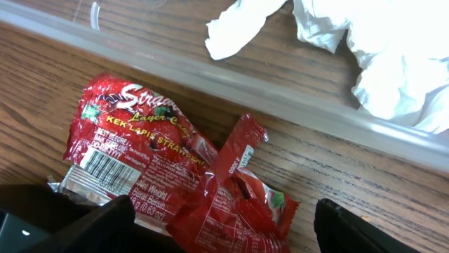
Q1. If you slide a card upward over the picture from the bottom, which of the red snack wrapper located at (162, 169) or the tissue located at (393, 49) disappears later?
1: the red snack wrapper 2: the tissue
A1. 2

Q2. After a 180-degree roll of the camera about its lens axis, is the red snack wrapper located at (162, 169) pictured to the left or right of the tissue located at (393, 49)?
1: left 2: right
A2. 2

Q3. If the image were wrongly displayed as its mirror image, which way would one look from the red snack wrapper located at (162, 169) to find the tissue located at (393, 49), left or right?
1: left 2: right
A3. 1

